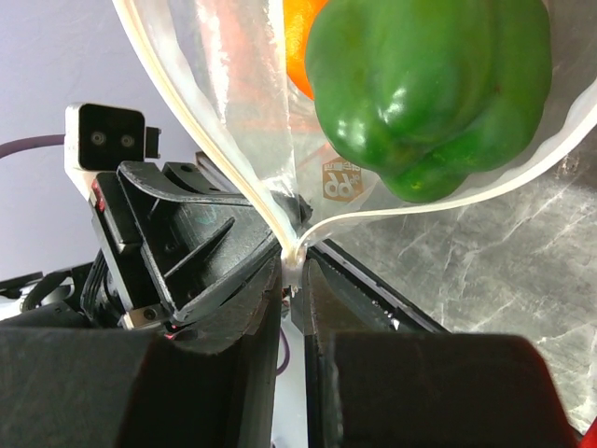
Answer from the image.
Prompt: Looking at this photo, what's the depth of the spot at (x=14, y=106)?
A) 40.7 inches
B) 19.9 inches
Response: B)

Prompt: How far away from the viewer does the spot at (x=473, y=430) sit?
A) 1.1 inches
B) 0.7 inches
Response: A)

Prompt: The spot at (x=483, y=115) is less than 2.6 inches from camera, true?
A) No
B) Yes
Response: A)

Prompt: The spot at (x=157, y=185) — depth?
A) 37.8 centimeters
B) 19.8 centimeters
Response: B)

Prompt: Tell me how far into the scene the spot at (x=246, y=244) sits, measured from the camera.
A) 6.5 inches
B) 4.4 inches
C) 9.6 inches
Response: A)

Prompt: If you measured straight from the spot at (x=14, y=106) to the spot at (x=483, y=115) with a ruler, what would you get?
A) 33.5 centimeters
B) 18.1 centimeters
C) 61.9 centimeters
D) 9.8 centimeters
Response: C)

